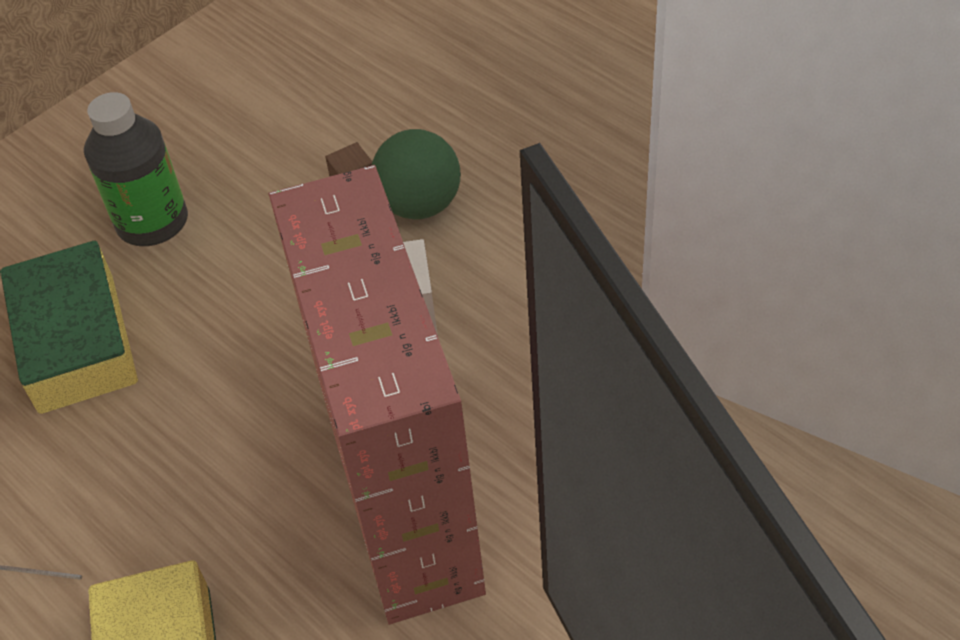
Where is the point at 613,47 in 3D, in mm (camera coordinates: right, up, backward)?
(111, 227, -1106)

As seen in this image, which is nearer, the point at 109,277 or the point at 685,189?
the point at 685,189

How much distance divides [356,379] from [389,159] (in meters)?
0.335

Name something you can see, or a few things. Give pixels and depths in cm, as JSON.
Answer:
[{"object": "bottle", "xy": [133, 173], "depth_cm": 94.2}, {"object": "sponge", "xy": [67, 327], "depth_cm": 90.4}]

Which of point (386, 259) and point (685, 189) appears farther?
point (685, 189)

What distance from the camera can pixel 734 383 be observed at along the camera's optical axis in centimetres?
86.6

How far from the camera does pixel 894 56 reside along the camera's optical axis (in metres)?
0.615

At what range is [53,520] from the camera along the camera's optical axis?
85.8cm

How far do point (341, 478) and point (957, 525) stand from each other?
0.387 meters

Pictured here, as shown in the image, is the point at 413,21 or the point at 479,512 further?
the point at 413,21

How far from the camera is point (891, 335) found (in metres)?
0.754

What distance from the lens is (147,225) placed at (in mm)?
983

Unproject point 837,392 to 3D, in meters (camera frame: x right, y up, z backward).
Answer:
(0.220, -0.045, -0.817)

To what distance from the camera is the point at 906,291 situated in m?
0.722

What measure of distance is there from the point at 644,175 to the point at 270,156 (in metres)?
0.295

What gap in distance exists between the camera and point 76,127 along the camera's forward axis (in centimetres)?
108.7

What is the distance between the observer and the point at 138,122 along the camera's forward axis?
941 mm

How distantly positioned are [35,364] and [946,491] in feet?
1.957
